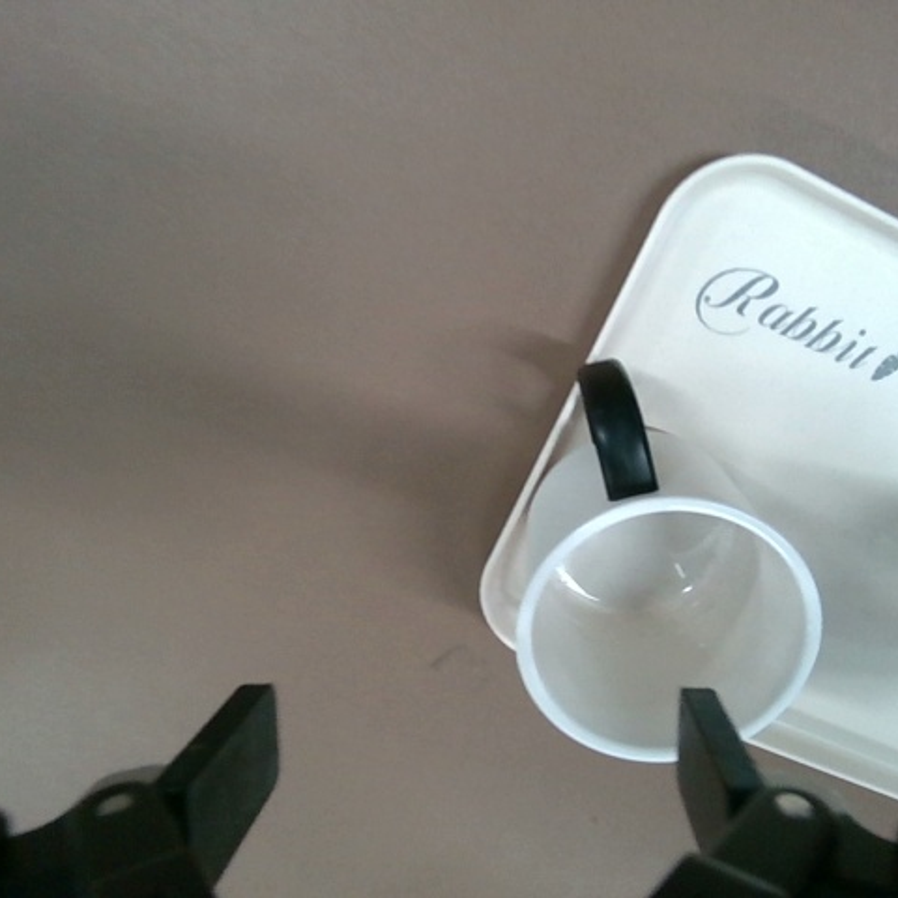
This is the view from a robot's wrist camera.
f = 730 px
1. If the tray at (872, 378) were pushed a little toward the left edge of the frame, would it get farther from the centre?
No.
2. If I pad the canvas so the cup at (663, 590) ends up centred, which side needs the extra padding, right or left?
Right.
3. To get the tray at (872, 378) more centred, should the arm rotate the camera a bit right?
Yes.
